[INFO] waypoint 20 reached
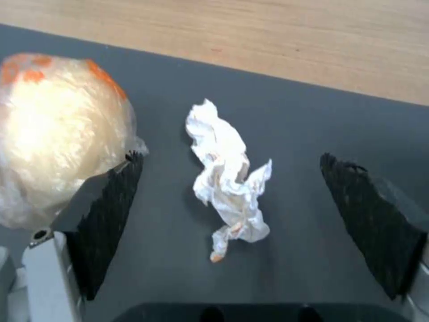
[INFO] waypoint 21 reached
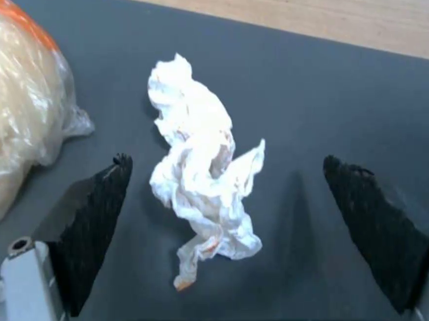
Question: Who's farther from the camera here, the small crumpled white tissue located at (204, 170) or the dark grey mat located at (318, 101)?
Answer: the dark grey mat

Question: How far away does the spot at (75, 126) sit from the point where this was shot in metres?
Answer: around 0.126 m

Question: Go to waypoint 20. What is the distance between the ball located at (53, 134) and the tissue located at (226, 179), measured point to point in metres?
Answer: around 0.097 m

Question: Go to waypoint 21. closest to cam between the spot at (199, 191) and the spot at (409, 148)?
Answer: the spot at (199, 191)

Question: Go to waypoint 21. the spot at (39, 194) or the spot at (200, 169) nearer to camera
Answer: the spot at (200, 169)

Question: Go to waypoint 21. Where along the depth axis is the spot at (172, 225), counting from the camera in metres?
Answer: around 0.120 m

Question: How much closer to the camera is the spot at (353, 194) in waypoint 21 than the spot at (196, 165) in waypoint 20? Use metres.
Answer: 0.072 m

